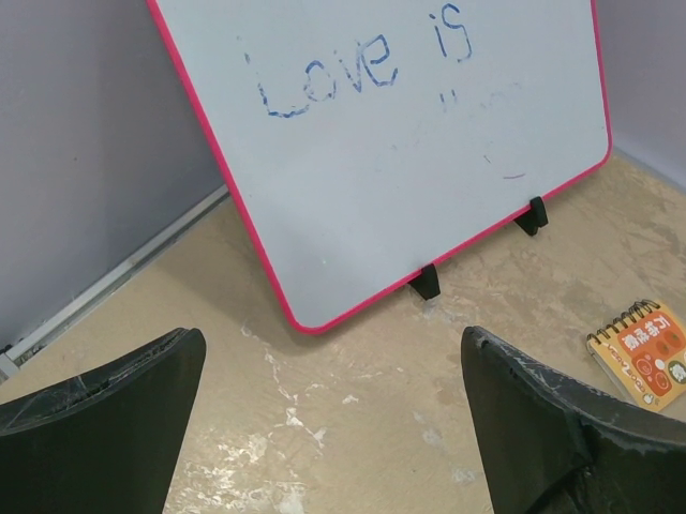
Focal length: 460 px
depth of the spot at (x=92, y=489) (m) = 0.085
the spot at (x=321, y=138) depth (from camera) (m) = 0.357
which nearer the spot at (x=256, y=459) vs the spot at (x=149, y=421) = spot at (x=149, y=421)
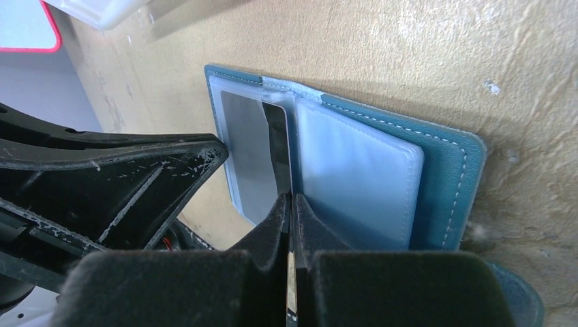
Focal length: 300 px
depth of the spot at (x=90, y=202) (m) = 0.146
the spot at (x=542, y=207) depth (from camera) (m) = 0.078
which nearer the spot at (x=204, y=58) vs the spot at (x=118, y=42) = spot at (x=204, y=58)
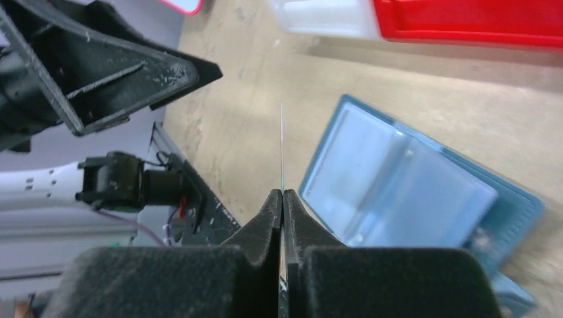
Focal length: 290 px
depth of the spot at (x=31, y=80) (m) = 0.211
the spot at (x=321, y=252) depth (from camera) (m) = 0.033
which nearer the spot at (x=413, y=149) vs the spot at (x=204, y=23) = spot at (x=413, y=149)
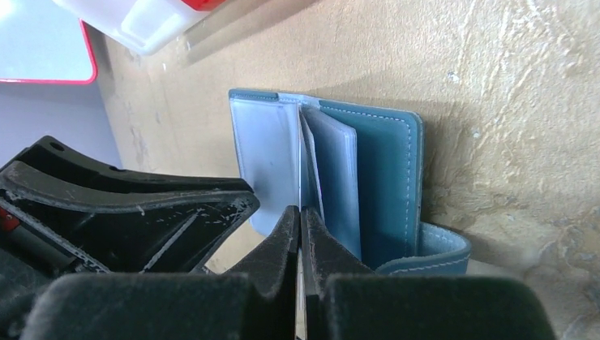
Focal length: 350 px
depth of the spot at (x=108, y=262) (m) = 0.178
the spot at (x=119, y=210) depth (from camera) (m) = 0.172
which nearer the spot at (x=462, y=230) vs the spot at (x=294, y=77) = spot at (x=462, y=230)
